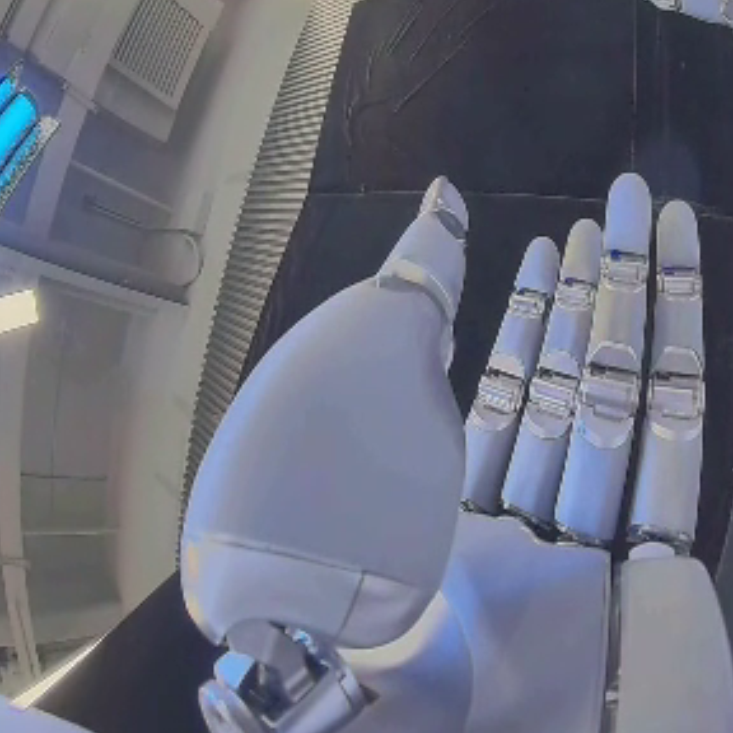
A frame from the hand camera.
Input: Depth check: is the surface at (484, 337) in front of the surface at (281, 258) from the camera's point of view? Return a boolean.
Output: True
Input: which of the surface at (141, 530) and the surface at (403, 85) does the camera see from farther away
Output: The surface at (141, 530)
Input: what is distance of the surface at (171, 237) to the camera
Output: 1.91 m
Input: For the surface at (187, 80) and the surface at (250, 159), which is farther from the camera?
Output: The surface at (187, 80)
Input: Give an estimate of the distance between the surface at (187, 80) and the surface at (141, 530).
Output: 2.22 m
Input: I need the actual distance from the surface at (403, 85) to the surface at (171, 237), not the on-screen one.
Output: 1.65 m
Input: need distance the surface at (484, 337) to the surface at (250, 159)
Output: 1.38 m
